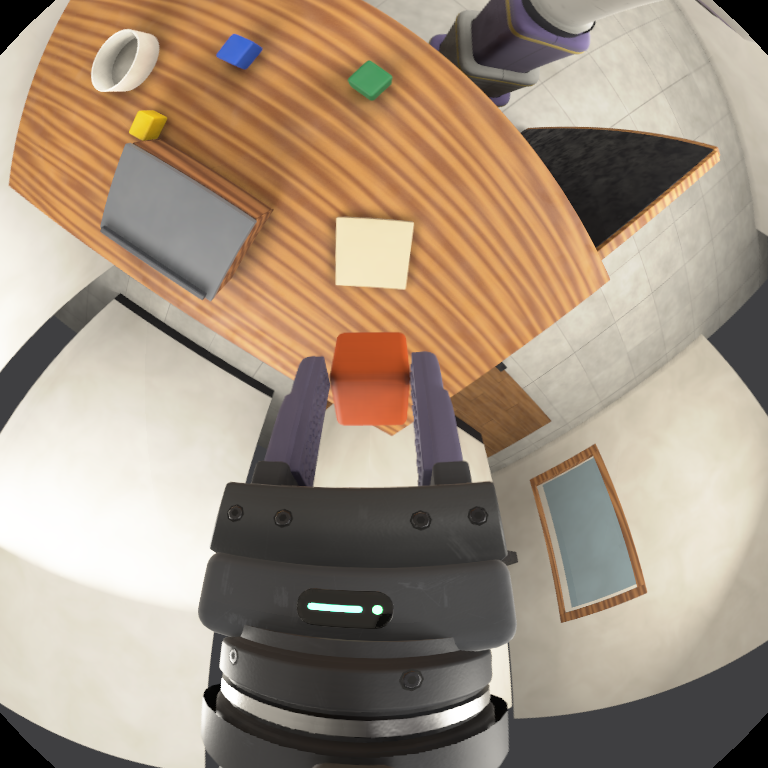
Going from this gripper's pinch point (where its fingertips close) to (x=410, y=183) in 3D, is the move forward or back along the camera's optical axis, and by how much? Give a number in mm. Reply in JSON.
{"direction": "forward", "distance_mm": 190}

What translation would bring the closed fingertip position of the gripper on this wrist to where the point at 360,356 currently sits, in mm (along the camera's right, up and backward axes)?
(-4, 6, -8)

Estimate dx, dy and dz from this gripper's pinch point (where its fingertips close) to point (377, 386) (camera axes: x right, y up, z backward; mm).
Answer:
(4, -8, -3)

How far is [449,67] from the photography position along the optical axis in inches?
8.23

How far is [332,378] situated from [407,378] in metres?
0.03

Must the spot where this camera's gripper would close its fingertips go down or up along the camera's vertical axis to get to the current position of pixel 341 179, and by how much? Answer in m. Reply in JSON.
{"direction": "up", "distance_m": 0.247}

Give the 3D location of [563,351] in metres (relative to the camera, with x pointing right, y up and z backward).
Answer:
(1.302, 0.236, -1.938)

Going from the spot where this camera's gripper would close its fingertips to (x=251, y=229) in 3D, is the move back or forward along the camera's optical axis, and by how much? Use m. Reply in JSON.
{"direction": "forward", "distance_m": 0.165}

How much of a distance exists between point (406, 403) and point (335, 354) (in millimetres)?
41

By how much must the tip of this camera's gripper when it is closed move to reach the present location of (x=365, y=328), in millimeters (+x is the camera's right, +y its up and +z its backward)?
(-23, 81, -343)

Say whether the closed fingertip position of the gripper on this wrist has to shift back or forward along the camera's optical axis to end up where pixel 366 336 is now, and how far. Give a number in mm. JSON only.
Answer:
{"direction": "forward", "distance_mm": 20}

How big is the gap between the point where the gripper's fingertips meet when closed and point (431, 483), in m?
0.06

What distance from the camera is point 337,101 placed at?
0.801 feet

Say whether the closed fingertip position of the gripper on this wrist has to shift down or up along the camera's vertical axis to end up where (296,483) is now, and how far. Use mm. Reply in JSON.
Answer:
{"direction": "down", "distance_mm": 38}

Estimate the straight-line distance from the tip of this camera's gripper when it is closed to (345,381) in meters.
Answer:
0.01

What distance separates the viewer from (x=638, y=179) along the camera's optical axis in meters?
0.37

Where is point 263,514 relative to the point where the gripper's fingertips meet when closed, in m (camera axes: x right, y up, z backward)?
(-0.022, -0.038, 0.066)

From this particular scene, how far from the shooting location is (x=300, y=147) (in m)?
0.28

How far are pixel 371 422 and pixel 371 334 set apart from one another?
0.04 m

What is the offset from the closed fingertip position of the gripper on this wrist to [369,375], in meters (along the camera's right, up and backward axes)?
(0.000, -0.003, -0.001)
